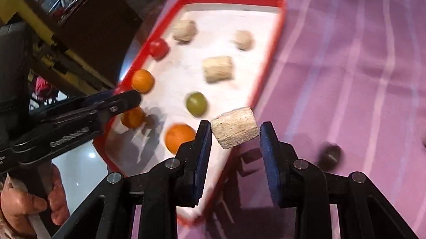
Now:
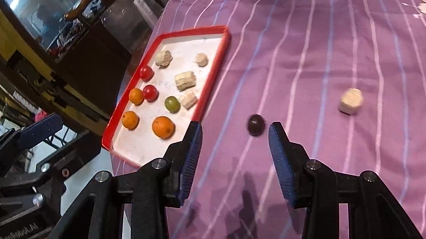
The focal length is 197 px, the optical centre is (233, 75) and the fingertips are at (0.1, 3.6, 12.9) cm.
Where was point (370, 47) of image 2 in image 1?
out of view
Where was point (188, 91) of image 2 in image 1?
[222, 86]
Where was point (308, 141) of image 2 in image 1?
[389, 181]
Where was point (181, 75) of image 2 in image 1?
[214, 60]
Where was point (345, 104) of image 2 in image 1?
out of view
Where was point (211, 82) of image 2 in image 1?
[263, 78]
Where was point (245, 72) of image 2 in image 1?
[311, 69]
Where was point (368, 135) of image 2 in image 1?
out of view
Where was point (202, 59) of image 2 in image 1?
[245, 39]
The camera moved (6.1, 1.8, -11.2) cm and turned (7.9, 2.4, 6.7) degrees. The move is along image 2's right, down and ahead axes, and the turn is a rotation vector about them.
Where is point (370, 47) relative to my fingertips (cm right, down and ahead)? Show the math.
In image 1: out of view, so can't triangulate
Estimated depth ≈ 25.9 cm
Right of the camera ≈ 22.2 cm
Down from the camera ≈ -4.6 cm
Offset = (right, down, depth) - fingertips = (22.2, -4.6, 25.9) - (0.1, 3.6, 12.9) = (22.1, -8.2, 13.0) cm
Is that point where the fingertips would close? no
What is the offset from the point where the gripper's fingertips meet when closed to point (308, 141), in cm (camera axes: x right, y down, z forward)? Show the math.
In image 1: (389, 181)
Lens distortion: too large to triangulate
Estimated depth ≈ 22.4 cm
Right of the camera ≈ 9.3 cm
Down from the camera ≈ 8.3 cm
Offset = (right, down, depth) - fingertips = (9.3, 8.3, 22.4) - (0.1, 3.6, 12.9) = (9.2, 4.7, 9.5) cm
Is that point where the fingertips would close? no
